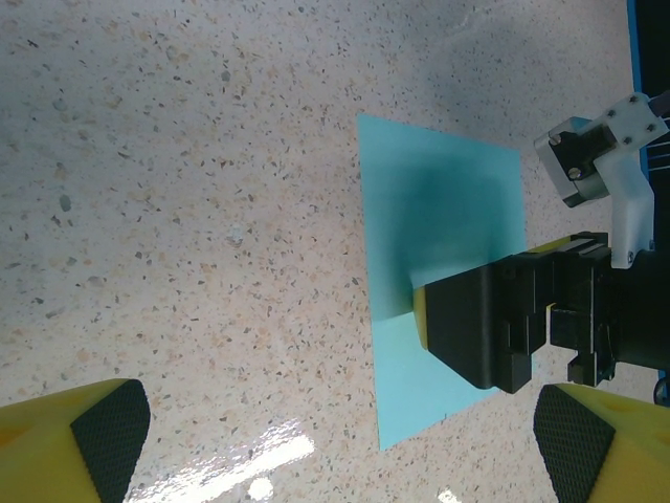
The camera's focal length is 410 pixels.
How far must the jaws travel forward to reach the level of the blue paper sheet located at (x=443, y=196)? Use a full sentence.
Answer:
The fingertips would draw even with the blue paper sheet after a forward move of 20 centimeters.
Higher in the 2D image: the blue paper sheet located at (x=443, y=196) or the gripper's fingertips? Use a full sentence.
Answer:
In the 2D image, the blue paper sheet located at (x=443, y=196) appears higher than the gripper's fingertips.
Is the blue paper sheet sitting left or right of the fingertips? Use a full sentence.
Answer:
Relative to my fingers, the blue paper sheet is on my right.
